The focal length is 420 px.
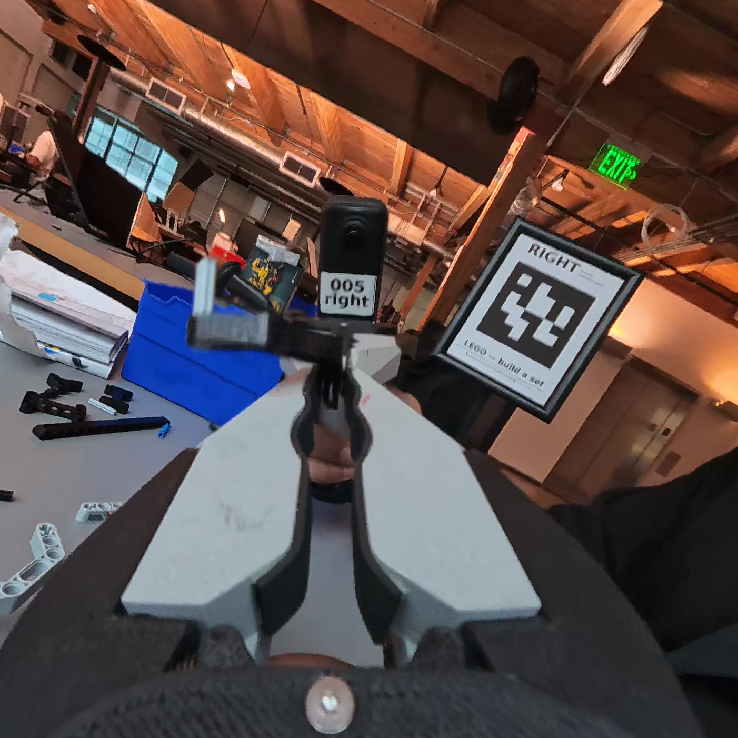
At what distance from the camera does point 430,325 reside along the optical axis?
1564 millimetres

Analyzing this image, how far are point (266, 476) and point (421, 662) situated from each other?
45 mm

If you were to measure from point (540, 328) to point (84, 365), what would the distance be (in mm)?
726

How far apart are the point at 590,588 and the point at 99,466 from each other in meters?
0.290

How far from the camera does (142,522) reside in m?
0.072

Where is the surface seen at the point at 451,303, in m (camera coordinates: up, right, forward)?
(0.553, 0.732, 4.031)

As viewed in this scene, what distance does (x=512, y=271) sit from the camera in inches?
33.07

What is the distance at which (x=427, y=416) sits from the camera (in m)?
1.239

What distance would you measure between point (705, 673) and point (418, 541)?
0.272 m

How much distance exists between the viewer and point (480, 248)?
3941 millimetres

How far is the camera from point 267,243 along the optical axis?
0.943 m

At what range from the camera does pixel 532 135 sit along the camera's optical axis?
3.780 meters

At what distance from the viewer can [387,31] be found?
3722mm

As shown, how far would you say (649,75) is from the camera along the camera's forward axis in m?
3.521

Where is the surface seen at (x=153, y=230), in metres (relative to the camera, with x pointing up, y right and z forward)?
(0.366, -0.591, 1.151)

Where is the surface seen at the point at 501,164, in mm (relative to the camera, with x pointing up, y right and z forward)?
(1789, 1162, 4133)

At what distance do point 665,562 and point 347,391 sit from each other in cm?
32.6
